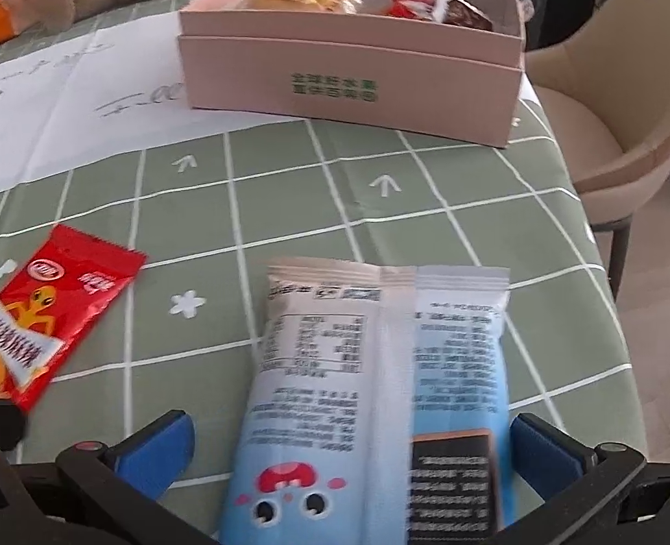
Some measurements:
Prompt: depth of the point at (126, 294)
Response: 18.9 centimeters

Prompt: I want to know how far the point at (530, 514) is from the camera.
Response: 6.2 centimeters

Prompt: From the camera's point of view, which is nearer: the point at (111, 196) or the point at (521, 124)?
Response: the point at (111, 196)

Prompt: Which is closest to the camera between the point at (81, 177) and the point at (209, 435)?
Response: the point at (209, 435)

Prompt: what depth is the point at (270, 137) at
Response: 26.1 centimeters

